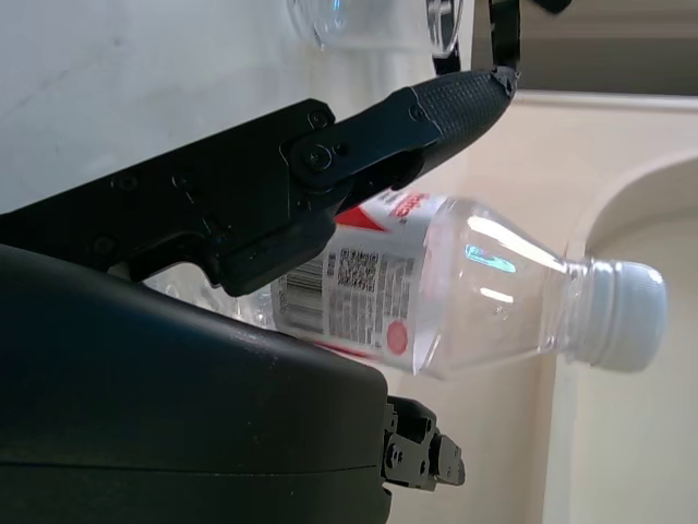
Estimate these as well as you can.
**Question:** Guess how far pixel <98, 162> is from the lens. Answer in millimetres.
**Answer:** Estimated at 146 mm.

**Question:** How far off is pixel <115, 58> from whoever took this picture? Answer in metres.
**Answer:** Close to 0.144 m.

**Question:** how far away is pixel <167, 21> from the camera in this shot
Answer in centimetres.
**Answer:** 16.0 cm, roughly.

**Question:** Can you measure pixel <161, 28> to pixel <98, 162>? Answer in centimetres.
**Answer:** Straight line: 5.6 cm.

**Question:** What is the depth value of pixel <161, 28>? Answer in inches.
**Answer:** 6.2 in.

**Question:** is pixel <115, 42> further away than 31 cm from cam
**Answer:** no

